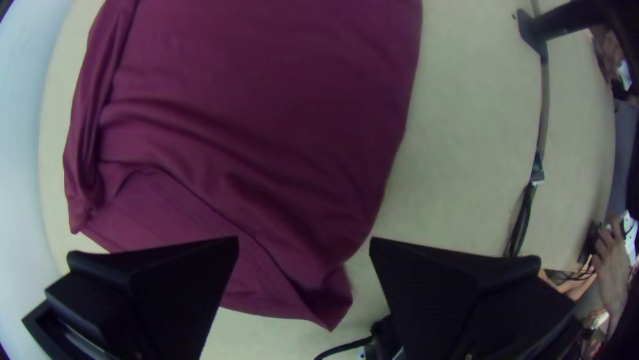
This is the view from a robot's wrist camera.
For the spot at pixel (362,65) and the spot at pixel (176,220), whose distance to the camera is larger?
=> the spot at pixel (176,220)
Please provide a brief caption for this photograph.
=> Maroon cloth beneath a robotic gripper
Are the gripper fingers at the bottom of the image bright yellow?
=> No, the gripper fingers are black.
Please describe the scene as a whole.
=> A piece of maroon fabric, partly folded and creased, lies on a pale surface in front of two black gripper fingers. Dark cables and a black fixture appear toward the right, where a person's hand is also partly visible.
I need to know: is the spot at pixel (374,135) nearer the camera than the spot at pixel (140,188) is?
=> yes
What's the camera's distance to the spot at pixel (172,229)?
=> 18.9 centimeters
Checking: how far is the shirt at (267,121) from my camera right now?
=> 16.1 centimeters
